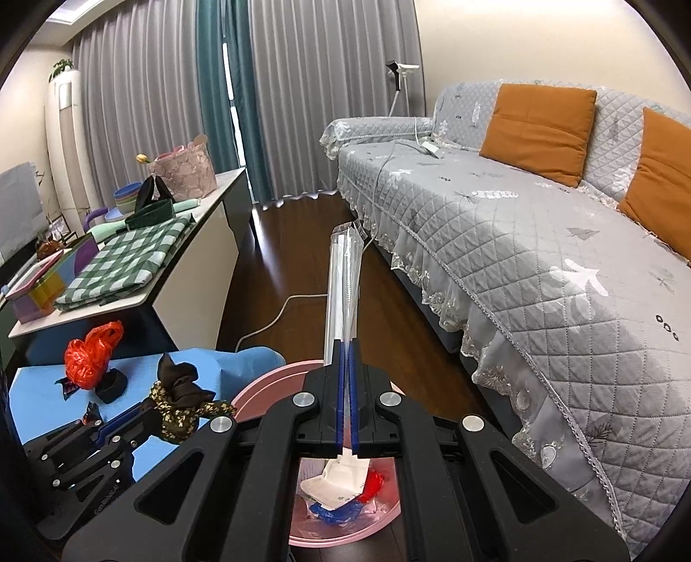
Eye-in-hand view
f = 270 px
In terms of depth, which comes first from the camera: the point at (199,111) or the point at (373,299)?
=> the point at (373,299)
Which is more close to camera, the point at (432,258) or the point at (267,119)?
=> the point at (432,258)
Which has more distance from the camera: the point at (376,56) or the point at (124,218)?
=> the point at (376,56)
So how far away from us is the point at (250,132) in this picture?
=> 5.5 ft
